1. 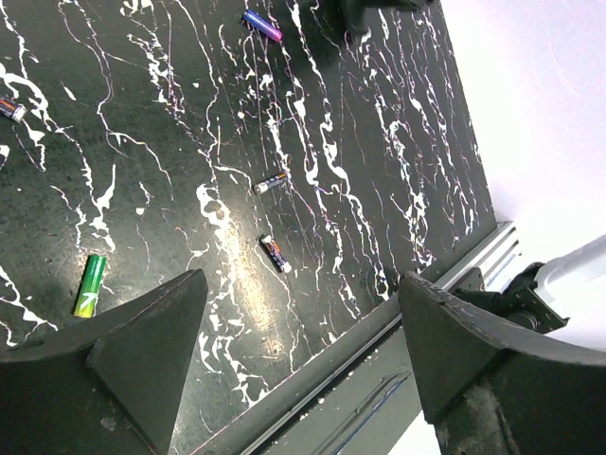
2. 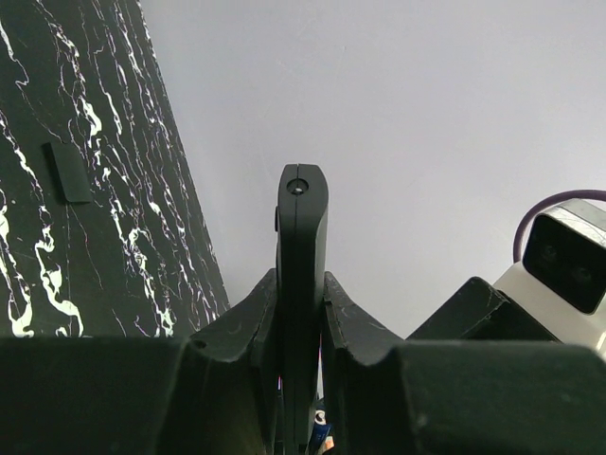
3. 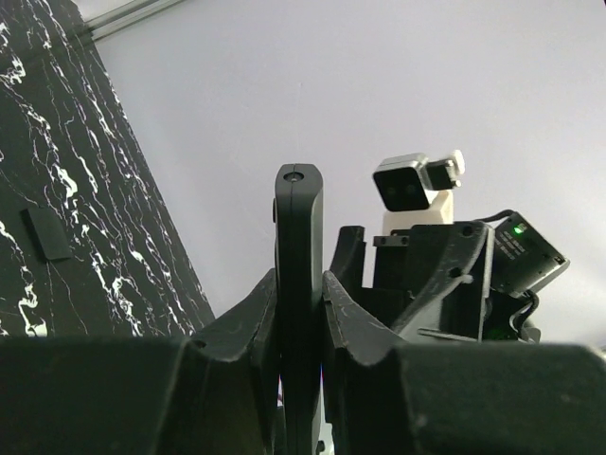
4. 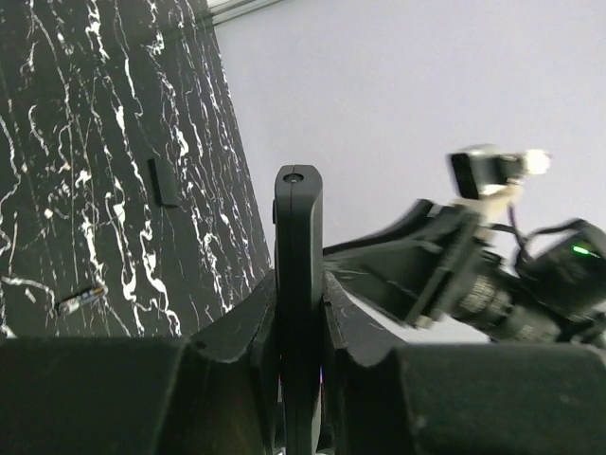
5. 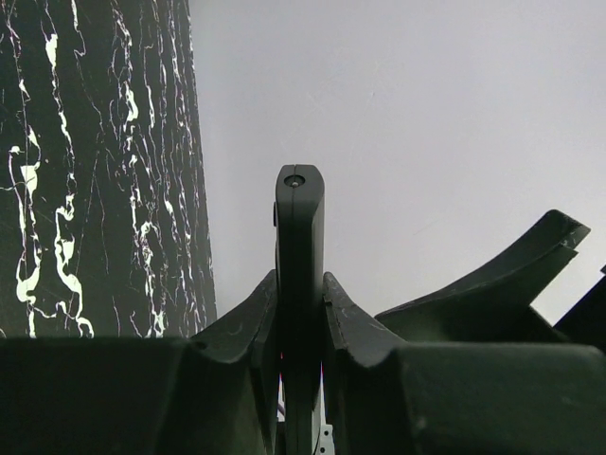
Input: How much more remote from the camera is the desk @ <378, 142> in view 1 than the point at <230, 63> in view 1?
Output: 14.0 cm farther.
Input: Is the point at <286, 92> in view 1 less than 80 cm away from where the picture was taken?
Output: Yep
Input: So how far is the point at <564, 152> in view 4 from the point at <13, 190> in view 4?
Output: I'd say 85.7 cm.
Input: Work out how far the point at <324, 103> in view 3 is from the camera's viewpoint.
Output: Depth: 75.0 cm.
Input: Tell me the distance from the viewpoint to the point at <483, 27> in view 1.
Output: That's 67.7 cm.
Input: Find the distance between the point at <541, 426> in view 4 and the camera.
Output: Roughly 3.0 cm.
